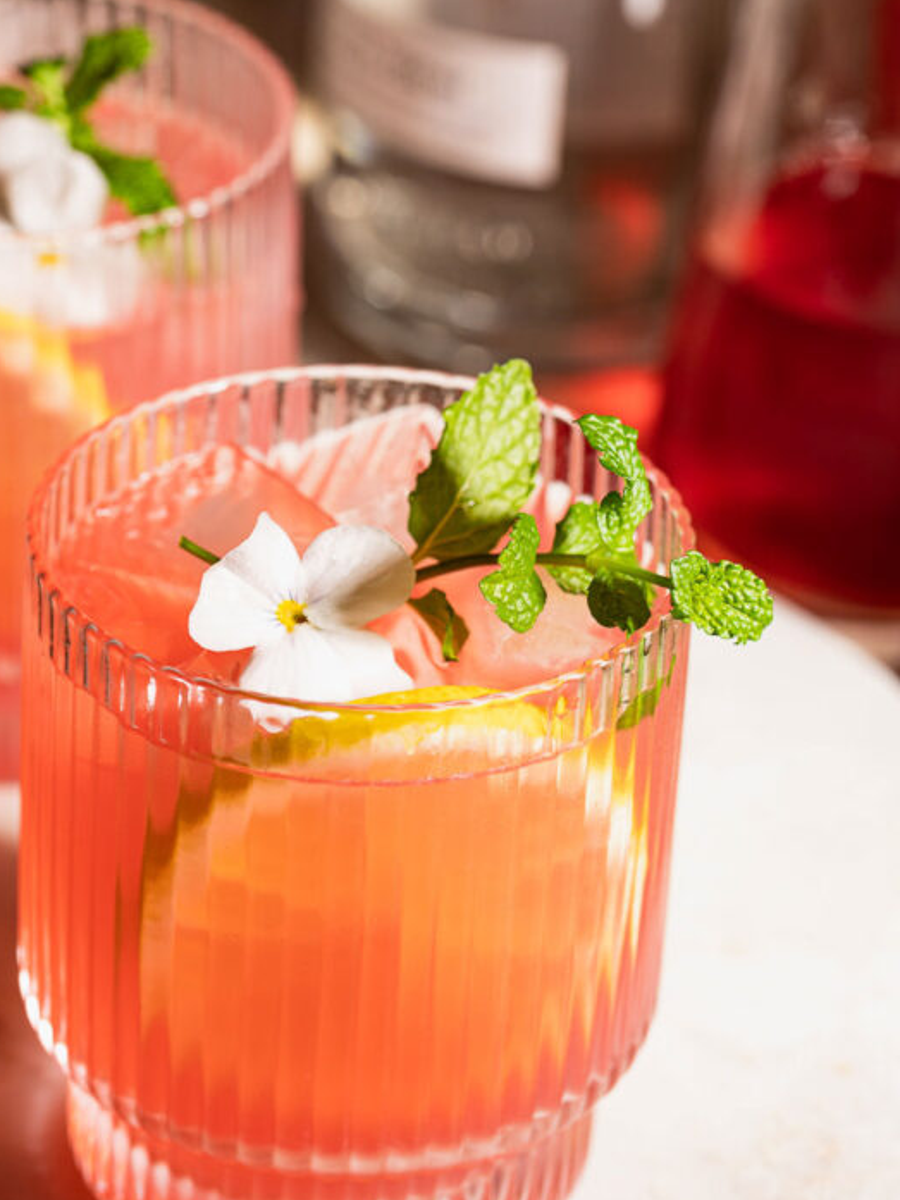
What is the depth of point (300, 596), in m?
0.543
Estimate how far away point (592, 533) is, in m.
0.553
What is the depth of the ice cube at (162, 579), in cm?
57.4
